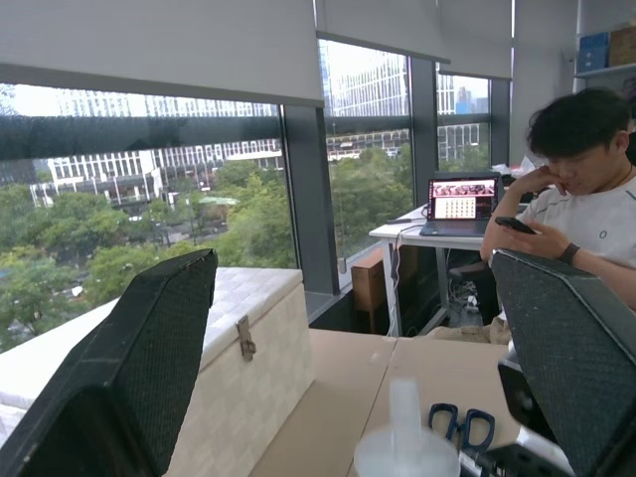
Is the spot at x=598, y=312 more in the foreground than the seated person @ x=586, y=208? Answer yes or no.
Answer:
yes
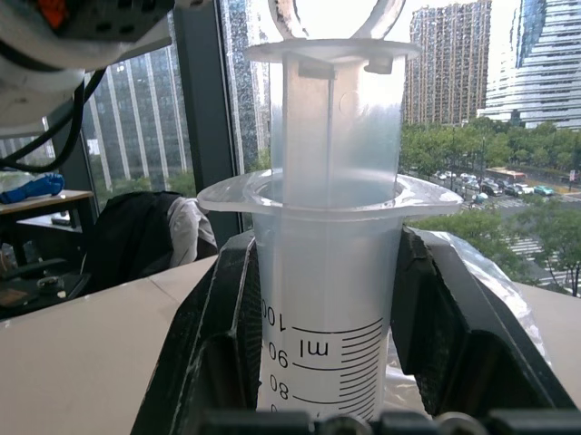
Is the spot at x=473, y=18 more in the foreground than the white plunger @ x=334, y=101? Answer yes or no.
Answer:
no
